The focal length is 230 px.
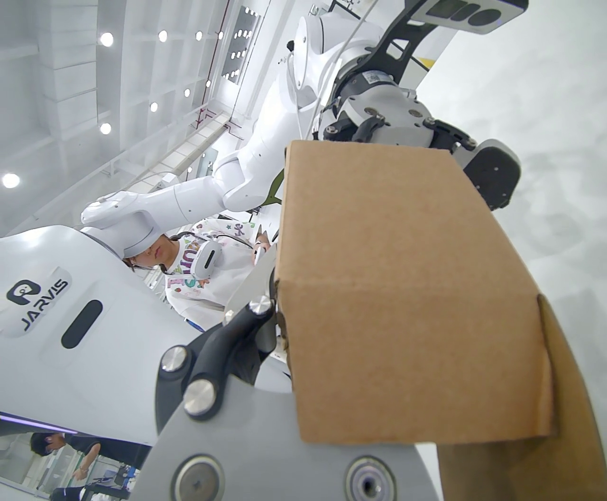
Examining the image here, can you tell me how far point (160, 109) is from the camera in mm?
5363

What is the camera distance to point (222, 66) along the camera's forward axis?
19.712 feet

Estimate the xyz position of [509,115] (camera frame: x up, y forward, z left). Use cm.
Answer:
(15.1, 26.0, -26.2)

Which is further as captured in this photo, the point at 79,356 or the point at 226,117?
the point at 226,117

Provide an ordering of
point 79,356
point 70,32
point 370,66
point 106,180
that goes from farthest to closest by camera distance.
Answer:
1. point 106,180
2. point 70,32
3. point 79,356
4. point 370,66

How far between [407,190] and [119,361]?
1.434 feet

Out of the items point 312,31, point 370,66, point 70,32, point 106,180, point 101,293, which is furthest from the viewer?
point 106,180

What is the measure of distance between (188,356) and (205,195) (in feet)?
1.52

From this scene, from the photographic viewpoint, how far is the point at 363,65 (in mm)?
196

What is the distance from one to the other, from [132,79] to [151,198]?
18.910 ft

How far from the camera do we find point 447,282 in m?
0.07

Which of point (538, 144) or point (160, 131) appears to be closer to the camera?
point (538, 144)

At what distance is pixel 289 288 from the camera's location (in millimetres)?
65

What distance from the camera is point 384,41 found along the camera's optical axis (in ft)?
0.58

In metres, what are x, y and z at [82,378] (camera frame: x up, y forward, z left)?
(-0.191, 0.275, 0.291)

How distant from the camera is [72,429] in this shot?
0.891 feet

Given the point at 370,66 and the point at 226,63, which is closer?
the point at 370,66

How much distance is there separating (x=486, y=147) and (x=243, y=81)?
7381 mm

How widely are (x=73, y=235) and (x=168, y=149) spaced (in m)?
7.05

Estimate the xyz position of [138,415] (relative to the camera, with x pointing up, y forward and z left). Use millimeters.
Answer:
(-283, 329, 254)

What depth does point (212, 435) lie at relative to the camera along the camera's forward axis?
0.05m

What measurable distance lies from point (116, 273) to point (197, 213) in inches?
7.73

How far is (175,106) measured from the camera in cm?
573.5
